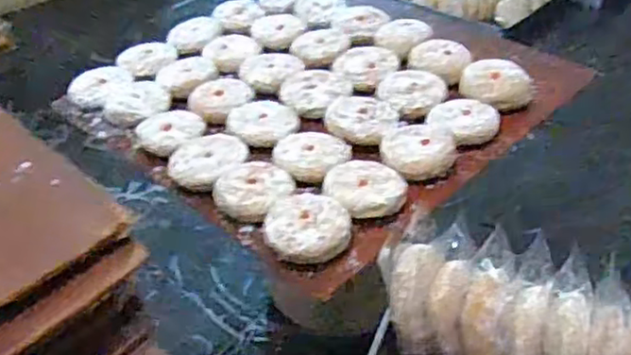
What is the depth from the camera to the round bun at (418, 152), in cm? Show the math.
Edges: (379, 152), (457, 152)
Physical size parallel to the image plane ~ 9.3 cm
Size in pixels = 457 - 379 = 78 px
Focal length ~ 670 px
Distance = focal length * physical size / size in pixels = 670 * 9.3 / 78 = 79.9 cm
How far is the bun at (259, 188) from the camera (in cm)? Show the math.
Edges: (225, 214), (276, 166)
Physical size parallel to the image plane ~ 8.1 cm
Size in pixels = sqrt((276 - 225)**2 + (214 - 166)**2) = 70 px
Distance = focal length * physical size / size in pixels = 670 * 8.1 / 70 = 77.5 cm
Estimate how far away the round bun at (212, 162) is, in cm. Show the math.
Edges: (177, 185), (235, 136)
Physical size parallel to the image plane ~ 9.3 cm
Size in pixels = sqrt((235 - 177)**2 + (185 - 136)**2) = 76 px
Distance = focal length * physical size / size in pixels = 670 * 9.3 / 76 = 82.0 cm
